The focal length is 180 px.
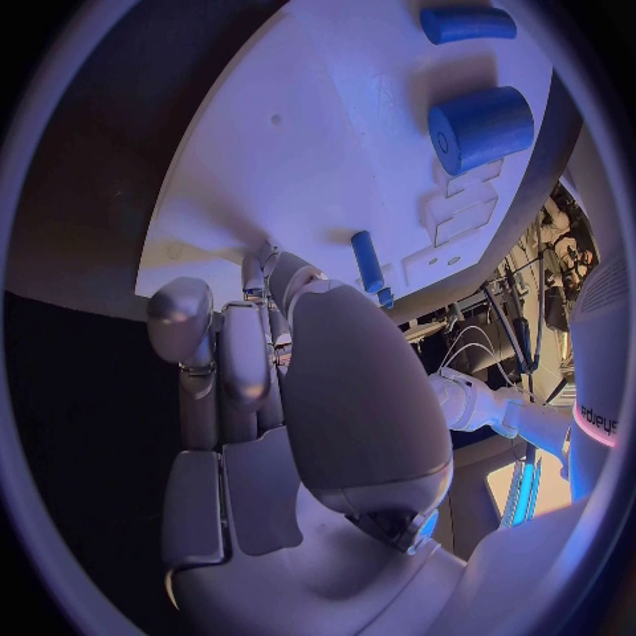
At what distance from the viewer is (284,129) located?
66 millimetres

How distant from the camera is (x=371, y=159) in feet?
0.291

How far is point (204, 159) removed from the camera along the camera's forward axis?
0.214 feet

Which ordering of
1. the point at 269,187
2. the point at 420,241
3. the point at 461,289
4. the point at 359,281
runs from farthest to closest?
the point at 461,289
the point at 359,281
the point at 420,241
the point at 269,187

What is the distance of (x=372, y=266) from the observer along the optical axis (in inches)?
4.83

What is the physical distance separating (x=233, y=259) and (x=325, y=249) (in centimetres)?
7.9

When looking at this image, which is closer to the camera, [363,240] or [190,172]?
[190,172]

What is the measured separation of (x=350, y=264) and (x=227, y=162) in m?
0.144

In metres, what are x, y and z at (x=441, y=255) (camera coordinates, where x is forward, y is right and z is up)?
(0.197, 0.173, 0.068)

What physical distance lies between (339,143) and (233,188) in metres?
0.062

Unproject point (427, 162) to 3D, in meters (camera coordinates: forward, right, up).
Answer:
(0.090, 0.079, 0.086)

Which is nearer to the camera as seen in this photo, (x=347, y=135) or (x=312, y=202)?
(x=347, y=135)

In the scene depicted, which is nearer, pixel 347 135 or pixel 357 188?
pixel 347 135

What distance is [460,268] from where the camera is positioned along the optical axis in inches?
10.50

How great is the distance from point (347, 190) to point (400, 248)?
0.356ft

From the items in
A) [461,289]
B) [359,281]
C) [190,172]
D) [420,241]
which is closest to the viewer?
[190,172]

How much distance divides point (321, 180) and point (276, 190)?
2.8cm

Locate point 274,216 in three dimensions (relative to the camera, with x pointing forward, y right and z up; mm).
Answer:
(110, -26, 54)

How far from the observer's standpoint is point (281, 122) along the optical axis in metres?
0.063

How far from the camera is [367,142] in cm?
7.9

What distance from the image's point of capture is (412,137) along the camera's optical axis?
75 mm

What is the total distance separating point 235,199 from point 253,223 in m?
0.020

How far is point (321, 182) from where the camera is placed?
0.097m
